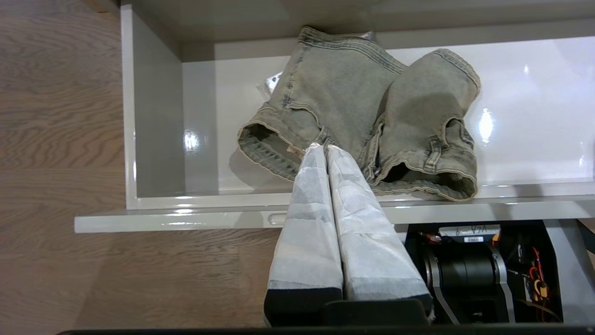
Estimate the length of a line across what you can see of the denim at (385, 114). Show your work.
True size ≈ 26.5 cm
Edges: (268, 99), (465, 125)
Size in the image = √((465 - 268)² + (125 - 99)²) = 199 px
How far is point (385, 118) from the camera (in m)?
0.437
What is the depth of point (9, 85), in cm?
91.2
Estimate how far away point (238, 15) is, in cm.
43.1
